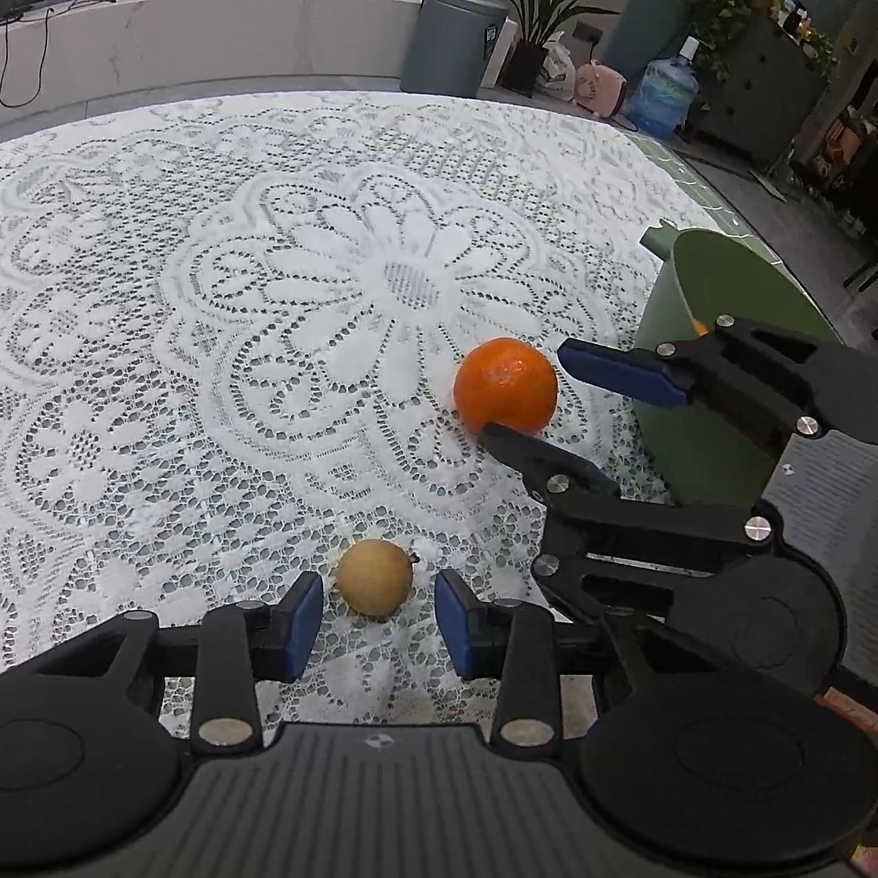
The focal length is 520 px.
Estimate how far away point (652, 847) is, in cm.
3.7
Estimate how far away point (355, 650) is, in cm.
17.0
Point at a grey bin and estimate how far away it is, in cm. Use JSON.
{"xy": [453, 32], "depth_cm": 109.5}
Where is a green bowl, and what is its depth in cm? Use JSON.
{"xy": [710, 275], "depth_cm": 25.2}
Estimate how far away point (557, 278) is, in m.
0.295
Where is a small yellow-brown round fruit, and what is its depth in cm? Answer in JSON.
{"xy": [373, 570], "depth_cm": 16.2}
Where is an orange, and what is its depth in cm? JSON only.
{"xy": [507, 384], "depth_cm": 19.5}
